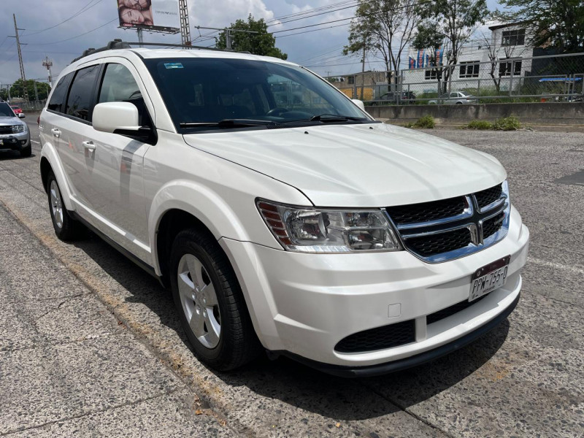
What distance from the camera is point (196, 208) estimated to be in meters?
2.48

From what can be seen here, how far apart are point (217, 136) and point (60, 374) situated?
159cm

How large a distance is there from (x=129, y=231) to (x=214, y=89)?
1.14 m

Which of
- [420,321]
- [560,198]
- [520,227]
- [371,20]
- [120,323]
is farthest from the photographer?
[371,20]

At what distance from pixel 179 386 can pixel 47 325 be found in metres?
1.31

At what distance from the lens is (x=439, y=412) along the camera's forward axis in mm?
2330

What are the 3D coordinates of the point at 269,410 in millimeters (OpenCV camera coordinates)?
(-112, 935, 2385)

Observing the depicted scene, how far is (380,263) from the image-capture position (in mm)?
2070

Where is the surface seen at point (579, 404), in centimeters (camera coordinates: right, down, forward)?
(139, 90, 236)

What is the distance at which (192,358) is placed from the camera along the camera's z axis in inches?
112

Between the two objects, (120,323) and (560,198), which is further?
(560,198)

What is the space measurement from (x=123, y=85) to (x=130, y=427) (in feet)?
7.72

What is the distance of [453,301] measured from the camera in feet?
7.29

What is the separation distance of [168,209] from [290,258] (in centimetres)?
99

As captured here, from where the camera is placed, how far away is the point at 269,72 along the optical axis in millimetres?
3764

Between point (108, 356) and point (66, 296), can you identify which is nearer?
point (108, 356)

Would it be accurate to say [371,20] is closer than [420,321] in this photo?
No

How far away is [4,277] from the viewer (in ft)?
14.0

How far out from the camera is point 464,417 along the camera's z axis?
2.29 meters

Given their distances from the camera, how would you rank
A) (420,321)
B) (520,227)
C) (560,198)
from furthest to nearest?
(560,198) > (520,227) > (420,321)

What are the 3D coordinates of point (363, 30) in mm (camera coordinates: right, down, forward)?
(5879, -15429, 39969)

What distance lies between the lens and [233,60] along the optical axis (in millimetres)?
3719

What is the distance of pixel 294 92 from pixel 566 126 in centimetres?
1344
